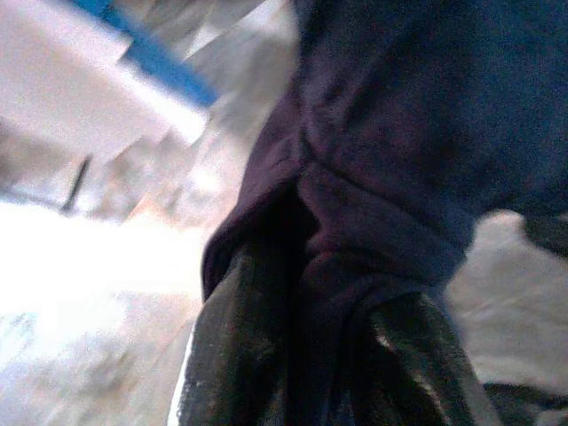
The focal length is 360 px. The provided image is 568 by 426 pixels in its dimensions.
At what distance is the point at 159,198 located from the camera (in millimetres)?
1060

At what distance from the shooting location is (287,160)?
79mm

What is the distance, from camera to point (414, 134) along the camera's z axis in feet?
0.224

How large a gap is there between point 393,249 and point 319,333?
2.1cm

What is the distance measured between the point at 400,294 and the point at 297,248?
2.5cm

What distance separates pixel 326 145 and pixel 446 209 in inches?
1.05

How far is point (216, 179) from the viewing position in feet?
3.268

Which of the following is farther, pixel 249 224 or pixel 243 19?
pixel 243 19

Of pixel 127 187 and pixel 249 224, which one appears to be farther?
pixel 127 187

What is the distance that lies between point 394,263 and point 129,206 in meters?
1.153

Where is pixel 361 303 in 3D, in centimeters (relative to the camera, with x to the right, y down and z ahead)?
(1.3, 1.6, 6.3)

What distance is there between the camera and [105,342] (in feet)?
3.284

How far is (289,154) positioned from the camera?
80 mm

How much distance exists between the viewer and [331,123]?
0.240ft

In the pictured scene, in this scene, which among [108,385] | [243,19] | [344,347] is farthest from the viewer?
[243,19]

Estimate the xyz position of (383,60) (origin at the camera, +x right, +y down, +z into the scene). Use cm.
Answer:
(1.8, -2.9, 6.8)

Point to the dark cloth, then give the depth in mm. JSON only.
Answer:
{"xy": [373, 177], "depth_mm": 68}

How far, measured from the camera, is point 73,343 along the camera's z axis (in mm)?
1047
